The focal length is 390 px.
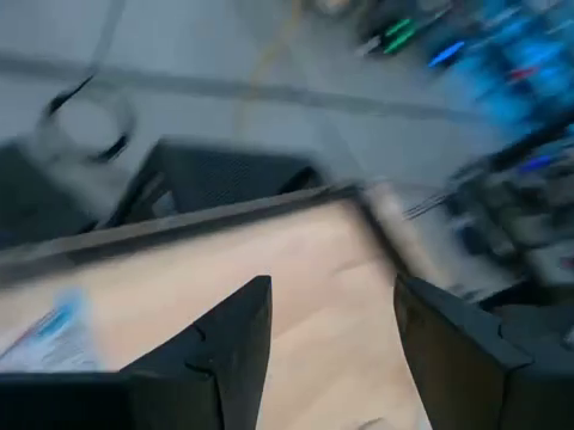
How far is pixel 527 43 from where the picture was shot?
12.900 feet

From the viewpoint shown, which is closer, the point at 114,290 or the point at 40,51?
the point at 114,290

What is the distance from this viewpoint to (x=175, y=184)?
0.909 meters

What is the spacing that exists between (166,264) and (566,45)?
4687 mm

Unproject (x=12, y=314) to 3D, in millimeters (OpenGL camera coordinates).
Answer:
(-231, -84, -328)

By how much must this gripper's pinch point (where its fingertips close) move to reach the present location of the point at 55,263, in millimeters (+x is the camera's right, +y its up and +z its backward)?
(-224, -24, -248)

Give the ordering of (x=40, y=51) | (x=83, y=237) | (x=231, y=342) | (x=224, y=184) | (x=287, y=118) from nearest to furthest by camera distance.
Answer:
1. (x=231, y=342)
2. (x=83, y=237)
3. (x=224, y=184)
4. (x=40, y=51)
5. (x=287, y=118)

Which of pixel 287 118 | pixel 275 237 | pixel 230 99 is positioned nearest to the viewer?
pixel 275 237

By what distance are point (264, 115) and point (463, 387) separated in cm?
235.2

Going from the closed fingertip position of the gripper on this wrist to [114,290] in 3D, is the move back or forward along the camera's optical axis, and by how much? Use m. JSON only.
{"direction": "forward", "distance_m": 0.283}

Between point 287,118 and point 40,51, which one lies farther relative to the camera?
point 287,118

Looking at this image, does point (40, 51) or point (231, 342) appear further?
point (40, 51)

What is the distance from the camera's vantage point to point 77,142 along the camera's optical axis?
142.8cm

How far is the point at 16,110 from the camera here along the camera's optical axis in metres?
1.348

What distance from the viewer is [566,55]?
3.732 metres

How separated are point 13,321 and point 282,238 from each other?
0.350 meters

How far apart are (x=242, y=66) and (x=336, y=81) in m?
1.084

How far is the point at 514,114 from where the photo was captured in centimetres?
411.8

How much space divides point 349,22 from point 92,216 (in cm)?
423.6

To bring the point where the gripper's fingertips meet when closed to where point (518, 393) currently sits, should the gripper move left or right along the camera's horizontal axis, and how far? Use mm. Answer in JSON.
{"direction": "right", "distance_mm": 21}

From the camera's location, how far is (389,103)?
12.489 feet

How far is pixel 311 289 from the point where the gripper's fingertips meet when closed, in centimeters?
47.0

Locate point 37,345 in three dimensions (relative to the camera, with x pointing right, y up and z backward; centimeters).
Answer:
(-21.0, -11.0, -32.7)

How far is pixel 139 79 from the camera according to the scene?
1.821 m

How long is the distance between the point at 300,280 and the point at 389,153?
279.6 cm

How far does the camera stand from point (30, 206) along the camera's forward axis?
2.480ft

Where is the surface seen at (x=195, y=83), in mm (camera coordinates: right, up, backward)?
(-486, 703, -2074)
